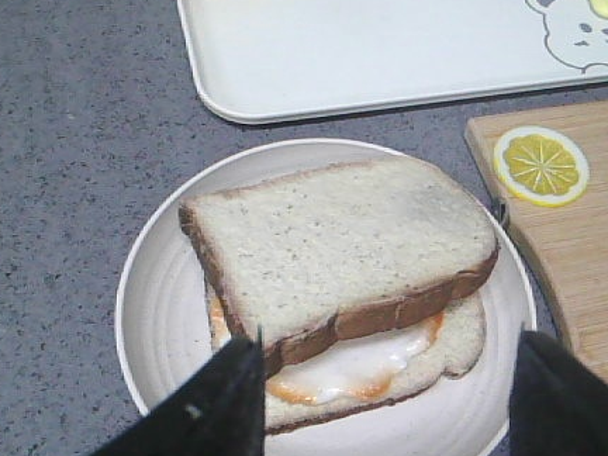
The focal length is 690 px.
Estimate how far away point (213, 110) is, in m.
0.407
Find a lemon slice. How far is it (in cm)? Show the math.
Pixel: (539, 163)
Edges: (494, 147), (586, 183)
Apparent span = √((586 − 494)² + (183 − 147)²) = 99 px
Actual span ≈ 5.8 cm
Depth = focal length × actual span ÷ apparent span = 690 × 5.8 ÷ 99 = 40.4 cm
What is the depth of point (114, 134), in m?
0.400
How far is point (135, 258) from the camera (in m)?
0.326
